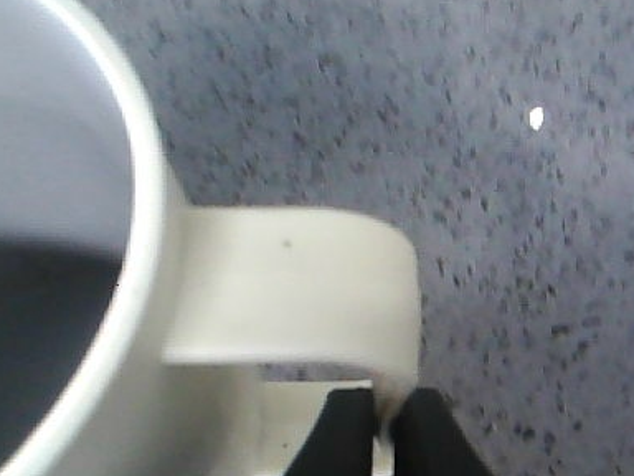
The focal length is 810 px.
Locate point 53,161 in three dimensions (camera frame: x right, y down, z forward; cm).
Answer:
(-4.2, -1.2, 13.5)

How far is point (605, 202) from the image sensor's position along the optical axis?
0.200m

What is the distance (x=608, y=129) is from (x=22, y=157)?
142 mm

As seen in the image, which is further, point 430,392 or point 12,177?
point 12,177

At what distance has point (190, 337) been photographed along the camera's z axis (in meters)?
0.090

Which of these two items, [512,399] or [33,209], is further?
[512,399]

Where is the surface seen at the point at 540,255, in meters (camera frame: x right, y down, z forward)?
(0.056, 0.004, 0.199)

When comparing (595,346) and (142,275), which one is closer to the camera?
(142,275)

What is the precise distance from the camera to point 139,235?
86 mm

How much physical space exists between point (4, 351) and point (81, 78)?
0.265 ft

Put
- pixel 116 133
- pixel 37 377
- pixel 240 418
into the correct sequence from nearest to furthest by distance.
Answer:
1. pixel 116 133
2. pixel 240 418
3. pixel 37 377

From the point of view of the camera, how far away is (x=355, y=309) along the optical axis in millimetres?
94

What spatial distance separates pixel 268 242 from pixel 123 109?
0.022 m

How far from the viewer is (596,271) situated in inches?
7.67

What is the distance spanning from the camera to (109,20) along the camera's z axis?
0.246m

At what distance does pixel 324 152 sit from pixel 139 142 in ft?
0.437

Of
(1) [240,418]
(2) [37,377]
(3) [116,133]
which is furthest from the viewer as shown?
(2) [37,377]

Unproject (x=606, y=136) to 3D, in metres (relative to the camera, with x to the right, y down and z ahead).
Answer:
(0.075, -0.026, 0.206)

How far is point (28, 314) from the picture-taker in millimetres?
168

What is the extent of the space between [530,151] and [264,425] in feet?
0.355

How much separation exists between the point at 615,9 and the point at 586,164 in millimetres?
47

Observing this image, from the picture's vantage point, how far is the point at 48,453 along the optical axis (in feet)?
0.258

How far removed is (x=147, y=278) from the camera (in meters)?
0.085
